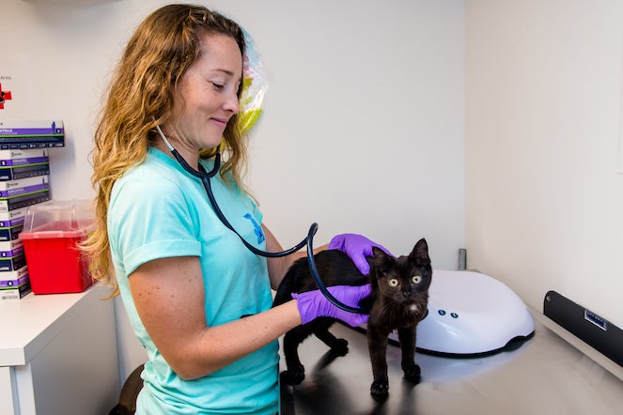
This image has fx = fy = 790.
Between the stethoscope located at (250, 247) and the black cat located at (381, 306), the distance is 0.29 meters.
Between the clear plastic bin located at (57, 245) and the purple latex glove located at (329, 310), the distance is 0.94 meters.
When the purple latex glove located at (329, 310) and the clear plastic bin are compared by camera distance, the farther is the clear plastic bin.
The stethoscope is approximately 0.15 meters in width.
